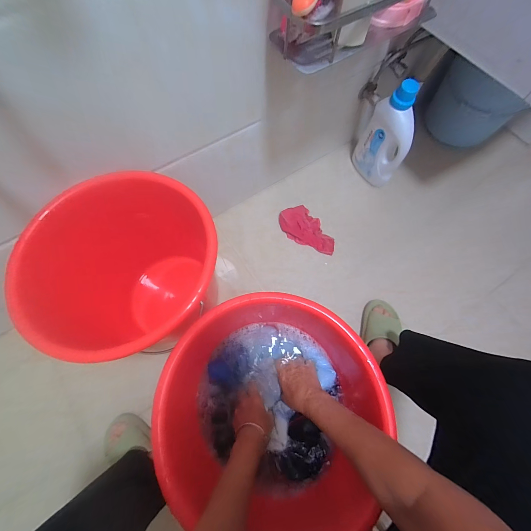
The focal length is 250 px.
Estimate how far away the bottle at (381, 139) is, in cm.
79.4
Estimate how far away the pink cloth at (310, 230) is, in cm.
83.7
